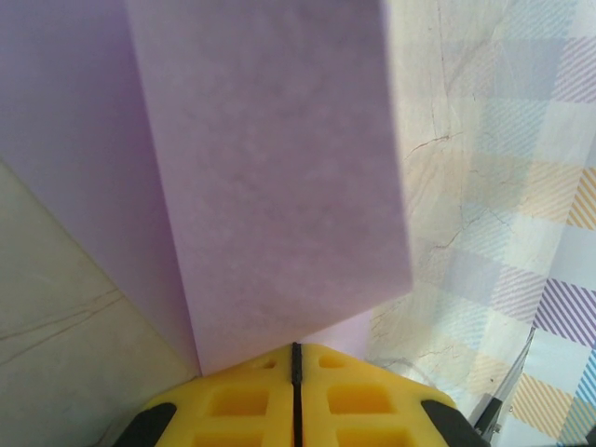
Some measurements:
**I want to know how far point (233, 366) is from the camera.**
That's 7.7 cm.

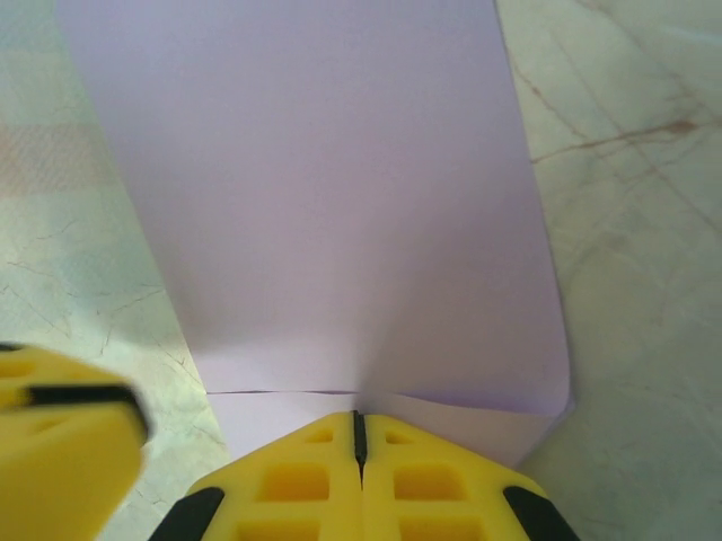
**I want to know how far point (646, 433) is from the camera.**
That's 6.1 cm.

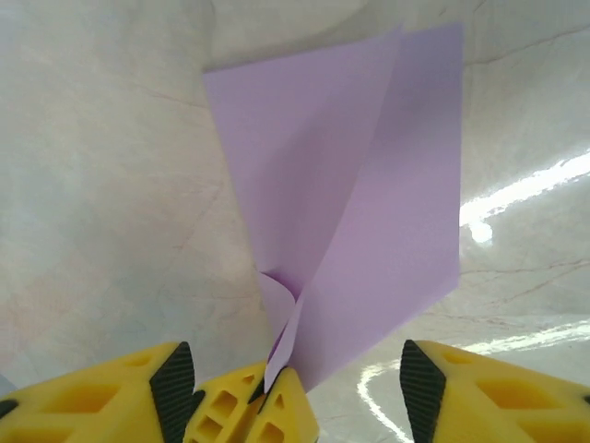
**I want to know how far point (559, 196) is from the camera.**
That's 12.3 cm.

